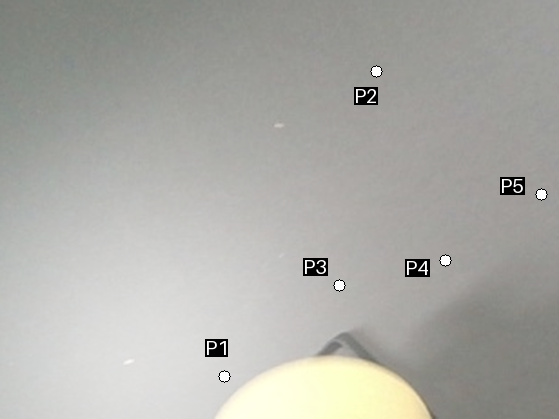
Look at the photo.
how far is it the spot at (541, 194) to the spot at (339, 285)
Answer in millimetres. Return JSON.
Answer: {"answer_mm": 94}
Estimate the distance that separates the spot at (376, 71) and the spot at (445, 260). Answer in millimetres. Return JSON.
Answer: {"answer_mm": 84}
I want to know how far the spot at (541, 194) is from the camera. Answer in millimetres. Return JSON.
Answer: {"answer_mm": 277}
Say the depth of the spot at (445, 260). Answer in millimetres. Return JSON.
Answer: {"answer_mm": 290}
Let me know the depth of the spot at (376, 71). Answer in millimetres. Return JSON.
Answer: {"answer_mm": 298}
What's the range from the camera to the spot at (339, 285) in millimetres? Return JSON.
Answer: {"answer_mm": 305}
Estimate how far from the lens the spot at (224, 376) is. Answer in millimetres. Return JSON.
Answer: {"answer_mm": 323}
